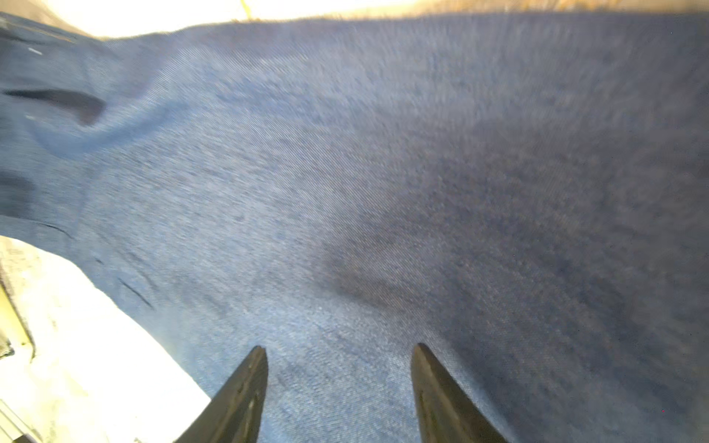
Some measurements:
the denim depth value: 12.3 centimeters.
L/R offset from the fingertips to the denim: Left: 0.4 centimeters.
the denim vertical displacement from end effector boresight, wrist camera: Up: 4.4 centimeters.
